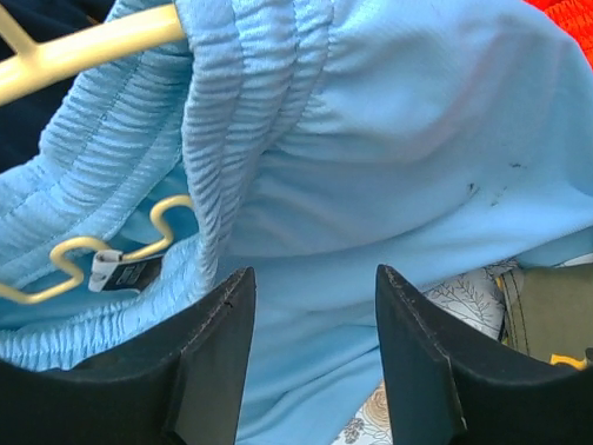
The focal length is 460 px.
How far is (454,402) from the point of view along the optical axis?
0.061 m

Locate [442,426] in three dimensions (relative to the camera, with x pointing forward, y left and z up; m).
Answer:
(0.067, -0.022, -0.030)

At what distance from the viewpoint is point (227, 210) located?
0.157 meters

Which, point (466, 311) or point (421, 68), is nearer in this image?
point (421, 68)

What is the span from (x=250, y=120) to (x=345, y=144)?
4.1 cm

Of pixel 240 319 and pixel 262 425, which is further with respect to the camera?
pixel 262 425

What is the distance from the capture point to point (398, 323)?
104mm

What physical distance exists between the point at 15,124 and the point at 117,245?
0.889 ft

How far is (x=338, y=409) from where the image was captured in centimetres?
39.4

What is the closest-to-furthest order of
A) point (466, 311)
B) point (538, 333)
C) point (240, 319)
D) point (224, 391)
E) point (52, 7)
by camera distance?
point (224, 391) < point (240, 319) < point (538, 333) < point (466, 311) < point (52, 7)

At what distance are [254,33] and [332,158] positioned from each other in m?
0.061

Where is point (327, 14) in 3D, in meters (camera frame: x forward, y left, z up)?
(0.128, -0.009, 0.058)

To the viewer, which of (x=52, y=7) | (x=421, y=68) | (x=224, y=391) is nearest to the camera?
(x=224, y=391)

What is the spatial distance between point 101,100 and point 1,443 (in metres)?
0.149

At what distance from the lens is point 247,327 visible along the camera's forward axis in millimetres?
132

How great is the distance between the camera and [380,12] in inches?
5.28

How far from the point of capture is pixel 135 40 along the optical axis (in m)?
0.124

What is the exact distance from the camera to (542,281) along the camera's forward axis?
1.082ft

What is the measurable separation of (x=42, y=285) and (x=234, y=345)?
0.146 m

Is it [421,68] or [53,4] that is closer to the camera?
[421,68]

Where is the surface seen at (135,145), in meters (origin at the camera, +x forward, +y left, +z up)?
(0.178, 0.061, 0.029)

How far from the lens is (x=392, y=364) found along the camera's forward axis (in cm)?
11.4

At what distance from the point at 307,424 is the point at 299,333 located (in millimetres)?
96
